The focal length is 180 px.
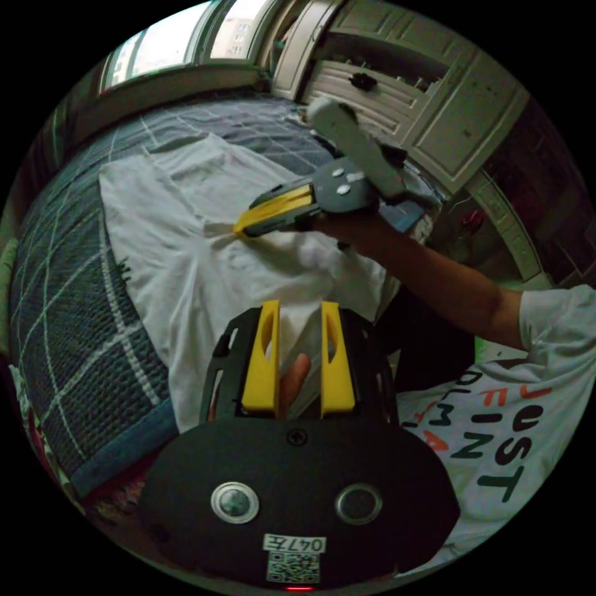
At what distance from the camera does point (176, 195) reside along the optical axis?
28.1 cm

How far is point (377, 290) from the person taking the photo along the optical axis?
0.328m

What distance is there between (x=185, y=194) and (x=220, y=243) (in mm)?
184

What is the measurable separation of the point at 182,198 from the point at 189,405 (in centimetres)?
37.9

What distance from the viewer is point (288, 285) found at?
0.262 m

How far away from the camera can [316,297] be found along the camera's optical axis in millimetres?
267

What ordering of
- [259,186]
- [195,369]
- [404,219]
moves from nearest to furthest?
[195,369] → [259,186] → [404,219]

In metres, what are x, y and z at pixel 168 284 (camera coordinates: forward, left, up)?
(0.211, 0.190, 0.026)

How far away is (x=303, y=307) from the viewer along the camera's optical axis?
255 mm

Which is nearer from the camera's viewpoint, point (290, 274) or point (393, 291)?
point (290, 274)

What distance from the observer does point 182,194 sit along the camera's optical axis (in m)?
0.286

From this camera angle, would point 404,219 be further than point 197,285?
Yes

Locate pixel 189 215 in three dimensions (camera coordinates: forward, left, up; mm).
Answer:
(270, 211, 167)

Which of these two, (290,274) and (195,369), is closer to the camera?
(195,369)

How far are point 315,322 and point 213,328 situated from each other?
138mm

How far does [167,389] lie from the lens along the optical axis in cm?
16.0

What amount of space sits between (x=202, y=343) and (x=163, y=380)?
0.071 meters

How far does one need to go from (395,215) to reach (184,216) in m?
0.625

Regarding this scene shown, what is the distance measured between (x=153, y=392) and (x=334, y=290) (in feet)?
0.986

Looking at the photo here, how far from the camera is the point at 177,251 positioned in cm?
23.5

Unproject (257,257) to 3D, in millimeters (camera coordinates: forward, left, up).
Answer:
(271, 68, 73)

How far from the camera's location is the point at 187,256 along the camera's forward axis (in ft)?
0.774

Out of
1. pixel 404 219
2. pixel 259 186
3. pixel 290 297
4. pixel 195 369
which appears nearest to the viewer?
pixel 195 369
